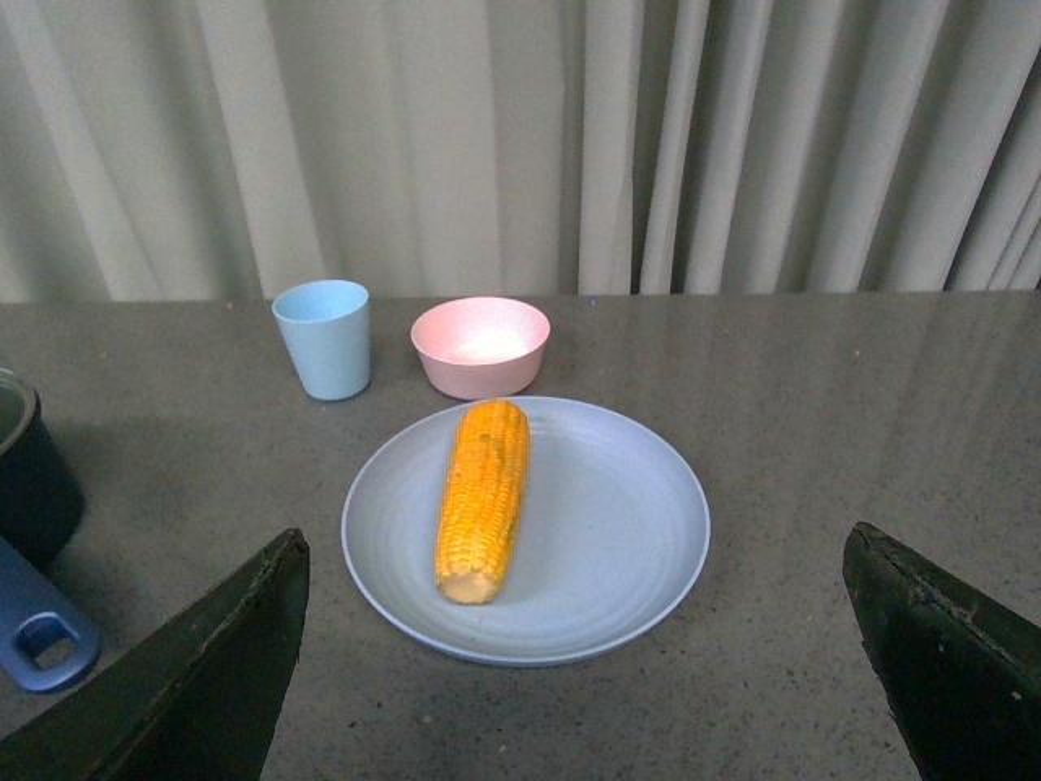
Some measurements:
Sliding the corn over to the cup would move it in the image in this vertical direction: up.
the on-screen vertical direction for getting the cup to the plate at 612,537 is down
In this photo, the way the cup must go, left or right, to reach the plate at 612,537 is right.
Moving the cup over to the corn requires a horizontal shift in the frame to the right.
